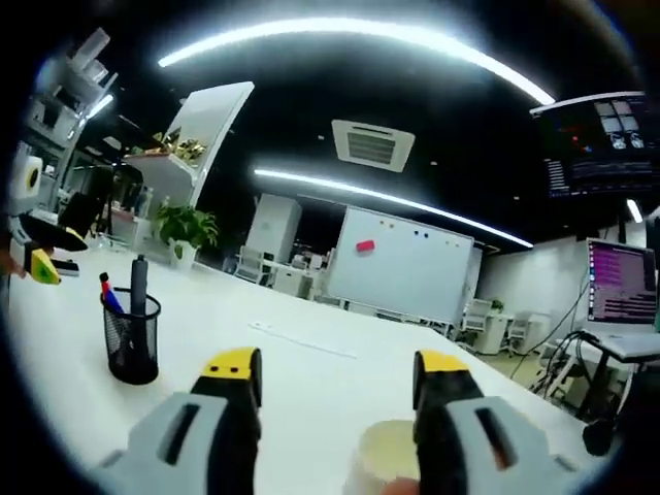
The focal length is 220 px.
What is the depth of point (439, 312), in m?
1.24
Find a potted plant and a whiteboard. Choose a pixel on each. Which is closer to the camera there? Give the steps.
Potted plant: pixel (189, 229), depth ≈ 80.2 cm
Whiteboard: pixel (414, 273), depth ≈ 129.9 cm
Comparison: 80.2 < 129.9
Closer: potted plant
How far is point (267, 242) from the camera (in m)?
5.37
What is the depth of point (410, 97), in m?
1.74
